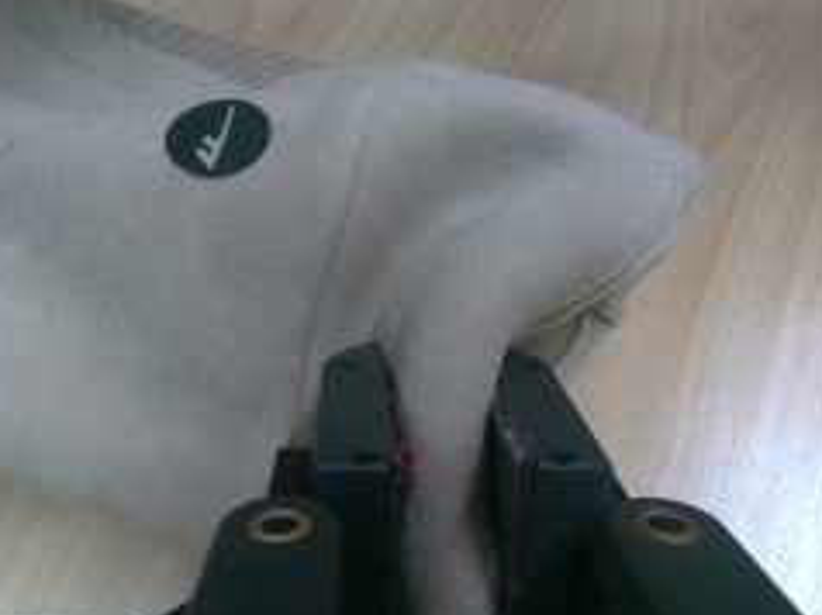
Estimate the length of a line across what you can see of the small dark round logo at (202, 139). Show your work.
Actual span ≈ 1.8 cm
Endpoints: (167, 139), (267, 139)
Span in pixels = 267 − 167 = 100 px
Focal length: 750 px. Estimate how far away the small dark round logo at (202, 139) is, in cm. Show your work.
Depth = focal length × actual span / span in pixels = 750 × 1.8 / 100 = 13.5 cm
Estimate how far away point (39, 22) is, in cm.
16.1
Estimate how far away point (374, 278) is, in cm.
11.3
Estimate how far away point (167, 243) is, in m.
0.123
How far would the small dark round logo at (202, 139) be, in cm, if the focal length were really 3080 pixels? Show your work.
Depth = focal length × actual span / span in pixels = 3080 × 1.8 / 100 = 55.4 cm
